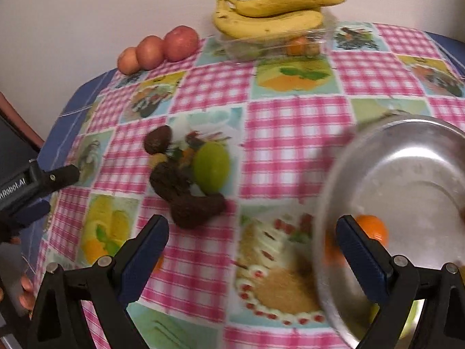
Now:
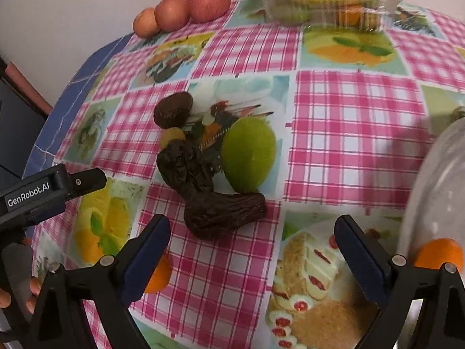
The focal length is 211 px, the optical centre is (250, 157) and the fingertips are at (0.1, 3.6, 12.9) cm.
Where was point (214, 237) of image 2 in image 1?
[192, 229]
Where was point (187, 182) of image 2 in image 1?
[170, 191]
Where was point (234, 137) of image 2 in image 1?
[201, 158]
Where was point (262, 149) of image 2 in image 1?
[219, 164]
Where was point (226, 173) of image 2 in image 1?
[197, 183]
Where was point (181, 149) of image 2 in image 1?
[165, 168]
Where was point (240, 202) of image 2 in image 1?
[208, 201]
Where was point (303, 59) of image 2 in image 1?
[254, 91]
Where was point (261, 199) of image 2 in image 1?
[221, 199]
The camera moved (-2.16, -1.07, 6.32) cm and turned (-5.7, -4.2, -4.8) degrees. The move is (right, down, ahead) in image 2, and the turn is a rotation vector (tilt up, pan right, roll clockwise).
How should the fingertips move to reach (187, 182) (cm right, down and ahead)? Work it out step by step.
In image 1: (170, 191)
Lens distortion: small
Without the rotation = (170, 191) rotated by (5.7, 4.2, 4.8) degrees = (186, 163)
Shift in y = 163 − 182 = -19 px
Pixels from centre = 163 − 157 = 6 px
Depth = (focal length × move down − pixels from centre × move ahead) / shift = (211 × (-1.07) − 6 × 6.32) / (-19) = (-225.77 − 37.92) / (-19) = -263.69 / (-19) = 13.9 cm
Right of the camera ≈ -4.3 cm
Down from the camera ≈ 1.7 cm
Offset = (right, down, depth) − fingertips = (-4.3, 1.7, 13.9) − (0.1, 3.6, 12.9) = (-4.4, -1.9, 1.0) cm
Between the fingers? maybe
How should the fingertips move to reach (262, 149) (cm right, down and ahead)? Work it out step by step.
In image 1: (219, 164)
Lens distortion: small
Without the rotation = (219, 164) rotated by (5.7, 4.2, 4.8) degrees = (235, 141)
Shift in x = 235 − 262 = -27 px
Pixels from centre = 235 − 250 = -15 px
Depth = (focal length × move right − pixels from centre × move ahead) / shift = (211 × (-2.16) − (-15) × 6.32) / (-27) = (-455.76 − (-94.8)) / (-27) = -360.96 / (-27) = 13.4 cm
Right of the camera = (x − centre x) × depth / focal length = (262 − 250) × 13.4 / 211 = 0.8 cm
Down from the camera = (y − centre y) × depth / focal length = (149 − 157) × 13.4 / 211 = -0.5 cm
Offset = (right, down, depth) − fingertips = (0.8, -0.5, 13.4) − (0.1, 3.6, 12.9) = (0.7, -4.1, 0.5) cm
Between the fingers? no
